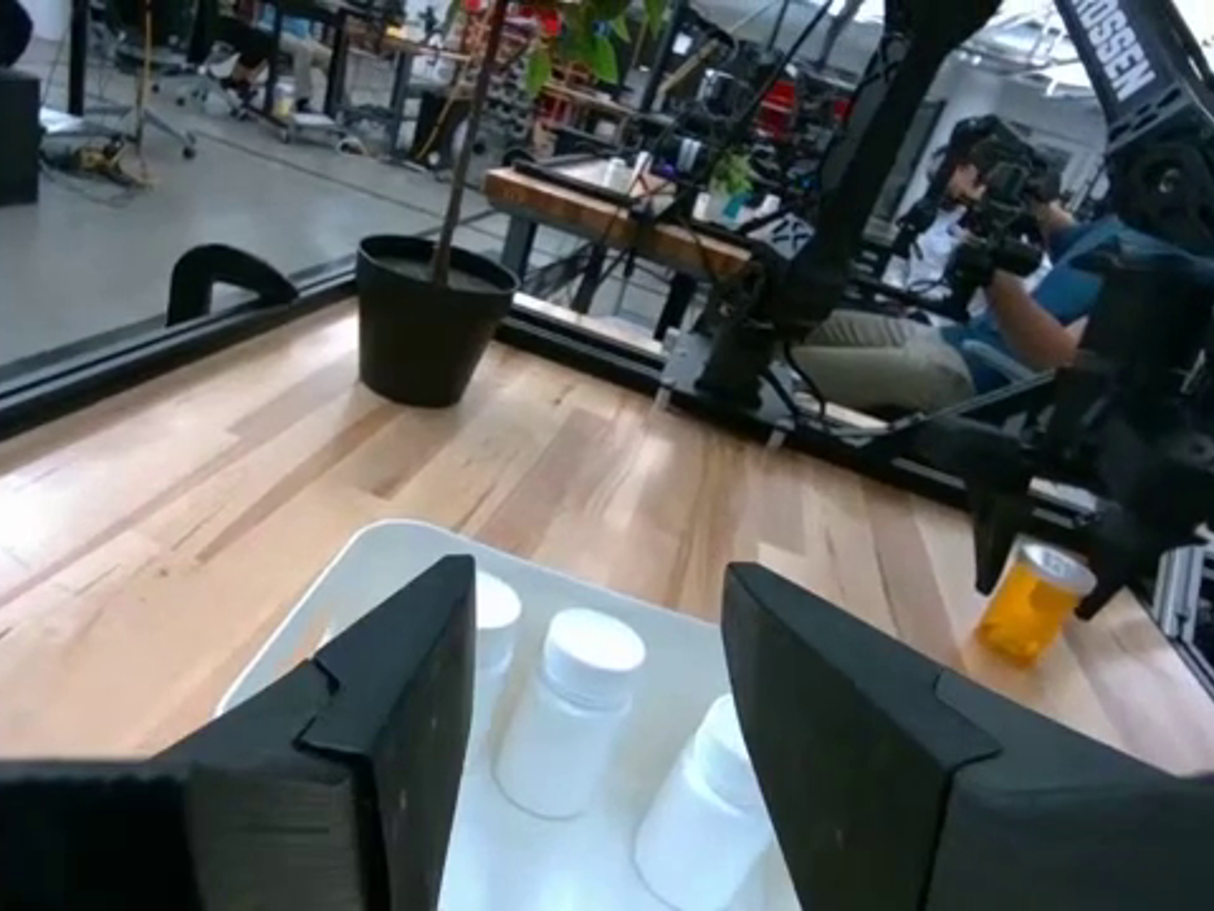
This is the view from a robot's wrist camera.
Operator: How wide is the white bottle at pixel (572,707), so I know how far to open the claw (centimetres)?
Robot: Approximately 3.9 centimetres
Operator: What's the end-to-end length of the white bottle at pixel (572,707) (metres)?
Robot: Approximately 0.080 metres
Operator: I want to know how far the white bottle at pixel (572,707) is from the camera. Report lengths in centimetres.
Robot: Approximately 29.3 centimetres
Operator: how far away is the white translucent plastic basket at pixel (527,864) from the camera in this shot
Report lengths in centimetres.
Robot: Approximately 29.1 centimetres
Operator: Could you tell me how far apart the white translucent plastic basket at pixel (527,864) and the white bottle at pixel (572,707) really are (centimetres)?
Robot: Approximately 5.8 centimetres
